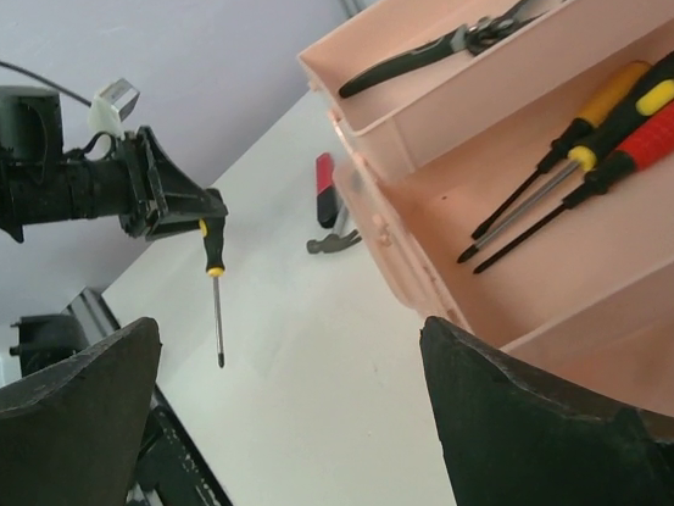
Which way, right or left in the camera view, would the red-handled screwdriver at (658,137) need to slide to close the horizontal gap with the smaller yellow-and-black screwdriver at (213,226)?
left
To crop this photo so the smaller yellow-and-black screwdriver at (213,226) is cut out but the red-handled screwdriver at (658,137) stays in, which side should be trimmed: right or left?
left
The toolbox at (441,138) would end up on which side, right or left, if the picture were turned through 180°?
left
